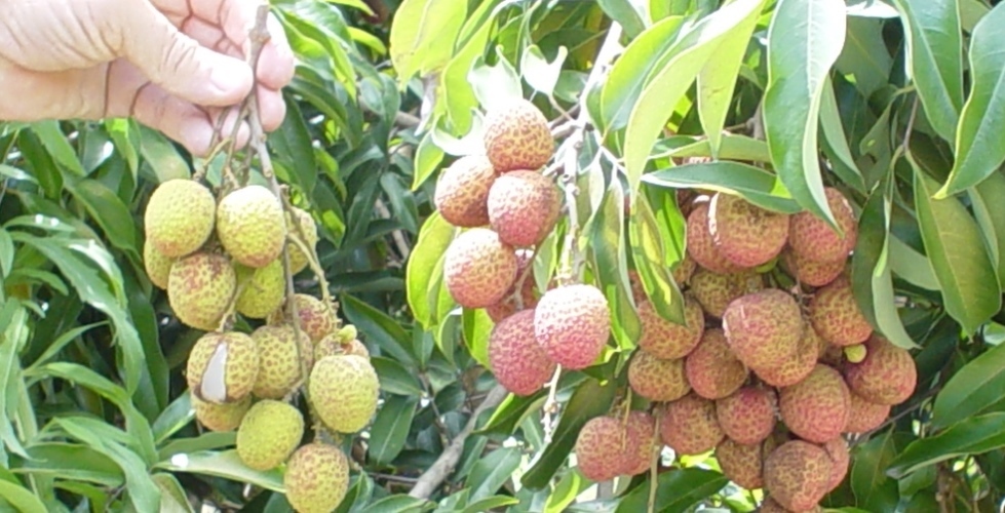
Operator: How long is the lychee fruit seen at <518, 355>, measured along its longest visible side? Reply in plain English.
Robot: Around 0.032 metres long.
Operator: What's the ripe red lychee seen at <745, 230>'s width? Reply in plain English.
Robot: Close to 0.032 metres.
Operator: From the ripe red lychee seen at <745, 230>, how far is the lychee fruit seen at <518, 355>? Reply in plain English.
Robot: They're about 0.103 metres apart.
